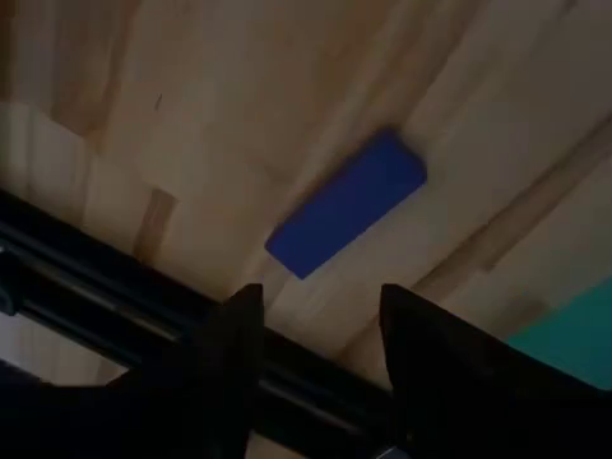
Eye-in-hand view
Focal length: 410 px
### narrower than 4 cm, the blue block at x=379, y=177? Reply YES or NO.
YES

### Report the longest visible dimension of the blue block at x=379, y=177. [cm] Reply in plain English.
around 7.3 cm

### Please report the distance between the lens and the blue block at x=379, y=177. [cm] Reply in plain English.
The depth is 15.6 cm.

